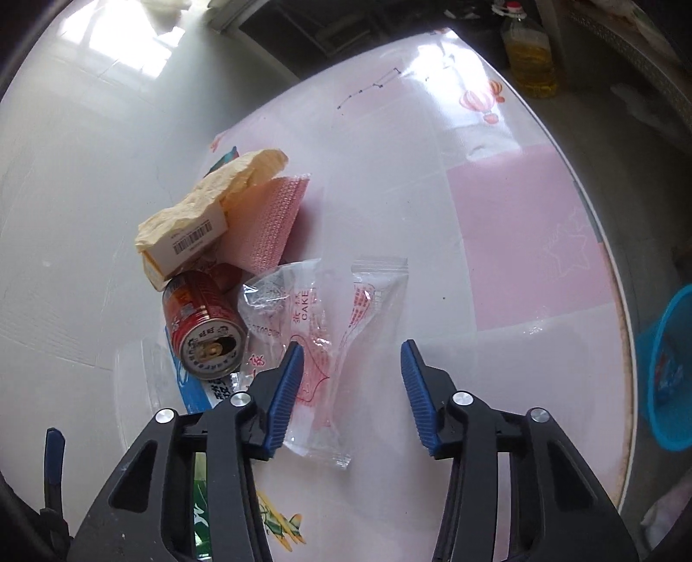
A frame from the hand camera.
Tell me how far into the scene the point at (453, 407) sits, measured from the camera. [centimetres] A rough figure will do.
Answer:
Roughly 7 centimetres.
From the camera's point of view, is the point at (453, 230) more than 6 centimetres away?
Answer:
Yes
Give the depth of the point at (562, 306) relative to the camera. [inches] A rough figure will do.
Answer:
I'd estimate 4 inches.
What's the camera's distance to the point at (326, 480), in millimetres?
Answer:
It's about 134 millimetres away.
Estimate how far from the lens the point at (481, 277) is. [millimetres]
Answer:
About 119 millimetres.
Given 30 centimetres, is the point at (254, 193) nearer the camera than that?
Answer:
Yes
